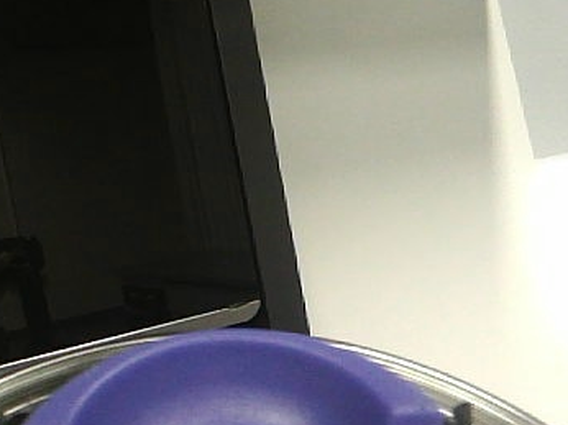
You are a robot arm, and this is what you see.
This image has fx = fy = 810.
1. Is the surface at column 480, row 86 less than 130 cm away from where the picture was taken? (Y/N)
Y
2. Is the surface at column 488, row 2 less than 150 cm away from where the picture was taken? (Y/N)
Y
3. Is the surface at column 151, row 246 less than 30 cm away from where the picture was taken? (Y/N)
N
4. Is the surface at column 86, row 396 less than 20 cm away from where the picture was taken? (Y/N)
Y
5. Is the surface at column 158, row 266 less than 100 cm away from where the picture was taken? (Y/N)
Y
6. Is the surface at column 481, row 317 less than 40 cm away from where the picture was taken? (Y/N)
N
